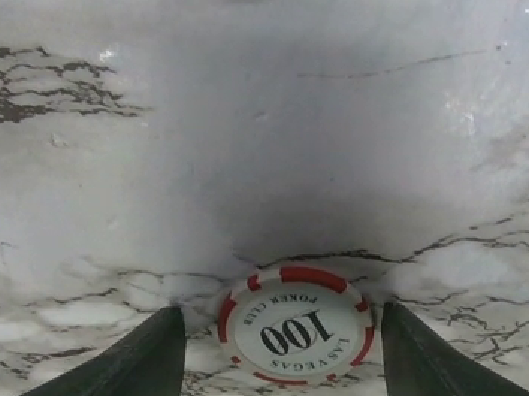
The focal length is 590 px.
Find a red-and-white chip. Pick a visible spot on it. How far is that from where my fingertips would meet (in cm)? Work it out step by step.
Where the fingertips would meet: pixel (283, 317), depth ≈ 14.9 cm
Red-and-white chip: pixel (295, 325), depth ≈ 15.1 cm
Forward = object depth - fingertip depth = 15.1 - 14.9 = 0.2 cm
Right of the fingertips ≈ 0.3 cm
Down from the fingertips ≈ 0.2 cm
Distance = sqrt(forward^2 + right^2 + down^2) = sqrt(0.2^2 + 0.3^2 + 0.2^2) = 0.4 cm
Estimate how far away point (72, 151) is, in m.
0.123
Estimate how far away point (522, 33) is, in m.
0.108
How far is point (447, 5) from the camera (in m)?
0.105
